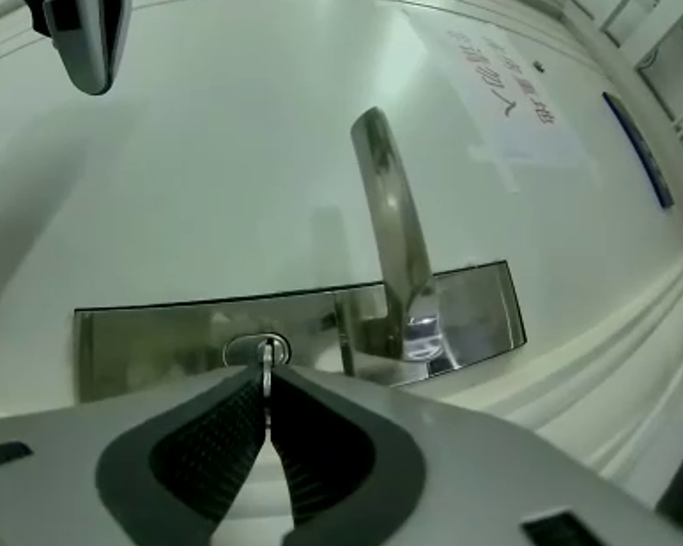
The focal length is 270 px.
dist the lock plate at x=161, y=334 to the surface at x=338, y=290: 12.0 centimeters
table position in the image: no table in view
